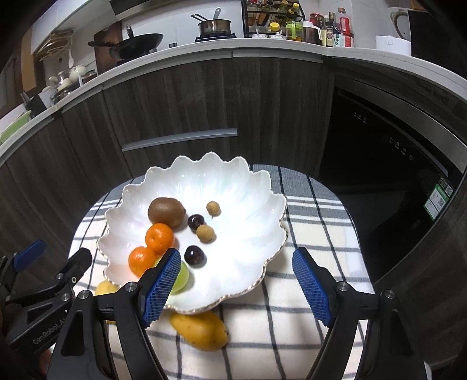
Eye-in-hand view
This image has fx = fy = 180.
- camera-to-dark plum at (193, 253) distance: 23.5 centimetres
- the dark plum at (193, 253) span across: 2.7 centimetres
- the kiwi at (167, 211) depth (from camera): 26.5 centimetres
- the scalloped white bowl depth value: 27.4 centimetres
